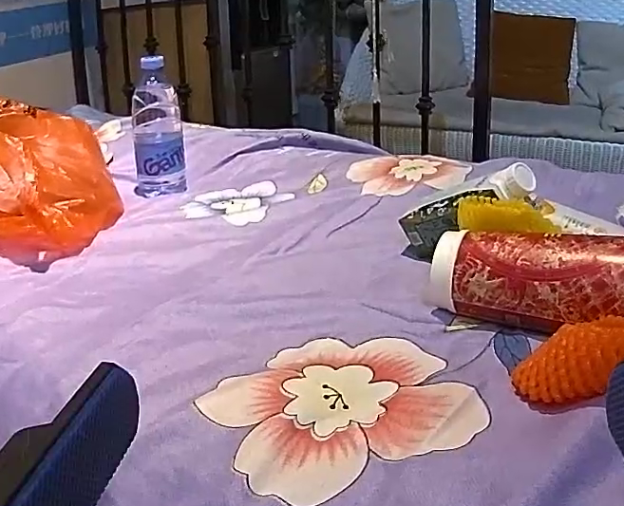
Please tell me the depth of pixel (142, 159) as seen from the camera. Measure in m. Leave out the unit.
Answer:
0.767
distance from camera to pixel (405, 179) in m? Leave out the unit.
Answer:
0.680
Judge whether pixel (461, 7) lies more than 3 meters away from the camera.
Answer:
No
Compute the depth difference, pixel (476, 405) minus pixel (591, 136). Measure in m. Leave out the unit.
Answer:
-1.121
